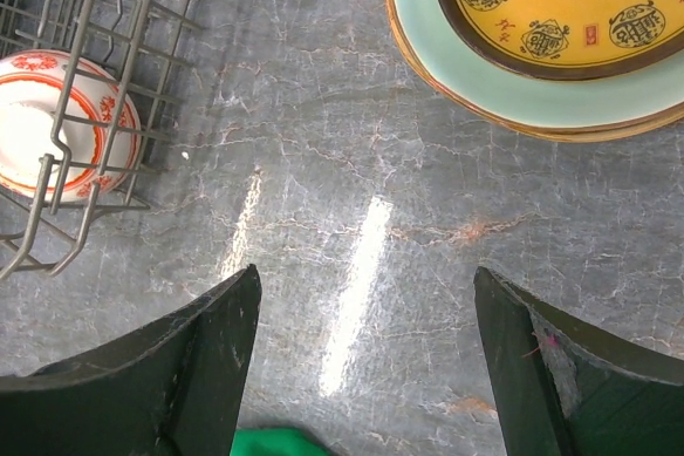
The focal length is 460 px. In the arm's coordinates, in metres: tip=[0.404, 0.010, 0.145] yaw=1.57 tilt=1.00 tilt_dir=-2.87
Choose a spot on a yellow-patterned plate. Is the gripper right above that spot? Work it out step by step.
Yellow-patterned plate: pixel (551, 6)
Spot straight below the gripper: (455, 268)
Gap right in the picture ≈ 0.059 m
Gap up in the picture ≈ 0.131 m
Picture right, in the arm's axes = (cos(yaw), sin(yaw)) = (cos(1.57), sin(1.57)) = (0.001, 1.000)
Picture up, in the arm's axes = (-sin(yaw), cos(yaw)) = (-1.000, 0.001)
Move = gap right × picture right + gap up × picture up = 0.059 × (0.001, 1.000) + 0.131 × (-1.000, 0.001) = (-0.131, 0.059) m
Goal = tip + move = (0.404, 0.010) + (-0.131, 0.059) = (0.273, 0.069) m
Distance to move = √((-0.131)² + 0.059²) = 0.144 m
Lined up (within 0.02 m)? 0.144 ≥ 0.02, so no
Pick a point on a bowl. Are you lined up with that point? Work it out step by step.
Bowl: pixel (32, 75)
Spot straight below the gripper: (455, 268)
Gap right in the picture ≈ -0.270 m
Gap up in the picture ≈ 0.133 m
Picture right, in the arm's axes = (cos(yaw), sin(yaw)) = (cos(1.57), sin(1.57)) = (0.001, 1.000)
Picture up, in the arm's axes = (-sin(yaw), cos(yaw)) = (-1.000, 0.001)
Move = gap right × picture right + gap up × picture up = -0.270 × (0.001, 1.000) + 0.133 × (-1.000, 0.001) = (-0.133, -0.270) m
Goal = tip + move = (0.404, 0.010) + (-0.133, -0.270) = (0.271, -0.260) m
Distance to move = √((-0.133)² + (-0.270)²) = 0.301 m
Lined up (within 0.02 m)? 0.301 ≥ 0.02, so no
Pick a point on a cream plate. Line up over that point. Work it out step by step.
Cream plate: pixel (617, 100)
Spot straight below the gripper: (455, 268)
Gap right in the picture ≈ 0.086 m
Gap up in the picture ≈ 0.077 m
Picture right, in the arm's axes = (cos(yaw), sin(yaw)) = (cos(1.57), sin(1.57)) = (0.001, 1.000)
Picture up, in the arm's axes = (-sin(yaw), cos(yaw)) = (-1.000, 0.001)
Move = gap right × picture right + gap up × picture up = 0.086 × (0.001, 1.000) + 0.077 × (-1.000, 0.001) = (-0.077, 0.086) m
Goal = tip + move = (0.404, 0.010) + (-0.077, 0.086) = (0.327, 0.096) m
Distance to move = √((-0.077)² + 0.086²) = 0.115 m
Lined up to begin with (within 0.02 m)? 0.115 ≥ 0.02, so no
